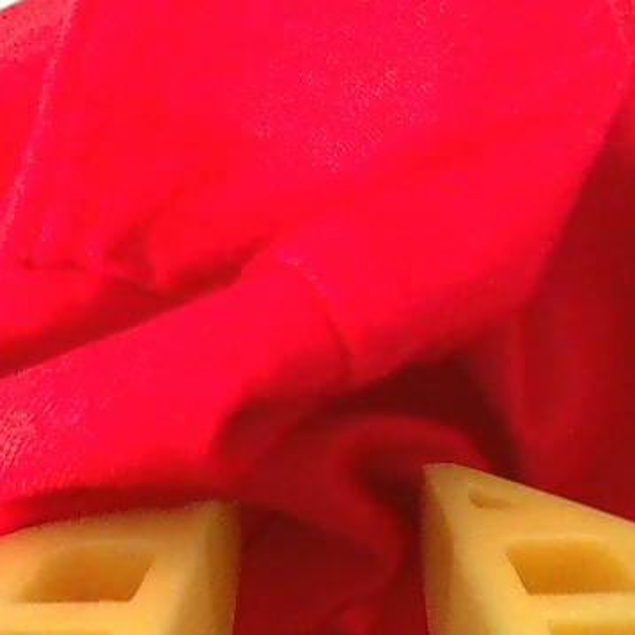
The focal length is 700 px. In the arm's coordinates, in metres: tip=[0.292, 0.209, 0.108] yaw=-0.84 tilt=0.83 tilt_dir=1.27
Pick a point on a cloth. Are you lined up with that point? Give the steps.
Cloth: at (316, 311)
Going straight down, the gripper lands at: (331, 498)
Gap right in the picture ~ 0.011 m (measured parallel to the ground, though from here the point appears left of the landing spot)
Gap up in the picture ~ 0.023 m
Picture right, in the arm's axes = (cos(yaw), sin(yaw)) = (cos(-0.84), sin(-0.84)) = (0.667, -0.745)
Picture up, in the arm's axes = (-sin(yaw), cos(yaw)) = (0.745, 0.667)
Move = gap right * picture right + gap up * picture up = 0.011 * (0.667, -0.745) + 0.023 * (0.745, 0.667) = (0.024, 0.007) m
Target = tip + move = (0.292, 0.209) + (0.024, 0.007) = (0.316, 0.216) m
Length of the move = sqrt(0.024**2 + 0.007**2) = 0.025 m
Lined up (within 0.02 m)? 0.025 >= 0.02, so no
